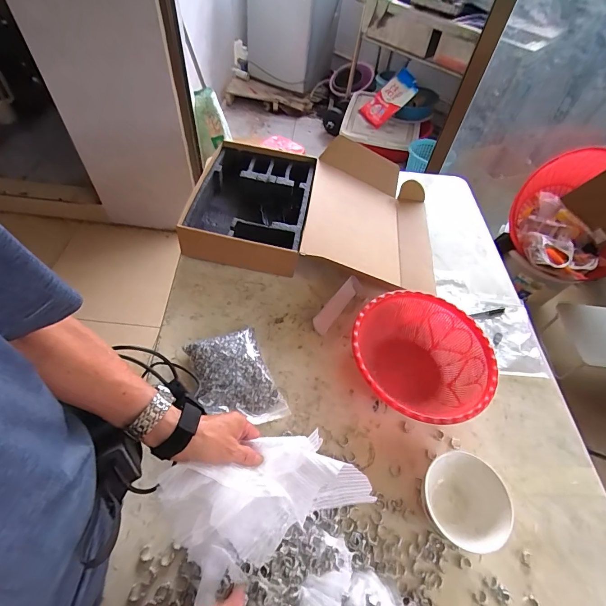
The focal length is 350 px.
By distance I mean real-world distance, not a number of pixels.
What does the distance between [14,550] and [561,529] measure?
0.71 m

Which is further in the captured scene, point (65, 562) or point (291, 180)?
point (291, 180)

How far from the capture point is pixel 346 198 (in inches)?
34.28

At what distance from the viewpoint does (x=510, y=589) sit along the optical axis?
49.2cm

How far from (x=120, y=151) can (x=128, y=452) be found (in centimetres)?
148.7

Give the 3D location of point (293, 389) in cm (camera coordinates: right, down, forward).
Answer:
(-1.7, 15.8, 62.8)

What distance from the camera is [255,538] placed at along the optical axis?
45.0 centimetres

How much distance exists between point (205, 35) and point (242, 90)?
1.297 feet

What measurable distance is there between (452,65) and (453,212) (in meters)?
1.50

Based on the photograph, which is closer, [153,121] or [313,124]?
[153,121]

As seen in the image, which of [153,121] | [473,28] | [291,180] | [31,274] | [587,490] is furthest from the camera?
[473,28]

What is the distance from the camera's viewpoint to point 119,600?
44.4cm

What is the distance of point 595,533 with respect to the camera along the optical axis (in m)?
0.55

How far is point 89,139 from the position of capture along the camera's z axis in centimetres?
143.7

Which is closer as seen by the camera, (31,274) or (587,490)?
(31,274)

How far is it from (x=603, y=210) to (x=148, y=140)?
192.6 centimetres

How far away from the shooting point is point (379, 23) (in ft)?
6.43

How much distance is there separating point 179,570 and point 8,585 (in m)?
0.29

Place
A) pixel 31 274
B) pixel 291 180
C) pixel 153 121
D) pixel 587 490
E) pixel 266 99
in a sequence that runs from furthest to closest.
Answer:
1. pixel 266 99
2. pixel 153 121
3. pixel 291 180
4. pixel 587 490
5. pixel 31 274

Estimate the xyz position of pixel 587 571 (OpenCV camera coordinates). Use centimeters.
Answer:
(42.4, 40.1, 51.6)

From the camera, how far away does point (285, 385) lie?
2.083 ft

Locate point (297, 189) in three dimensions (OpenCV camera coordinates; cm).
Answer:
(-1.4, -28.1, 85.8)

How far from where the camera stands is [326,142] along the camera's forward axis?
241.0 cm
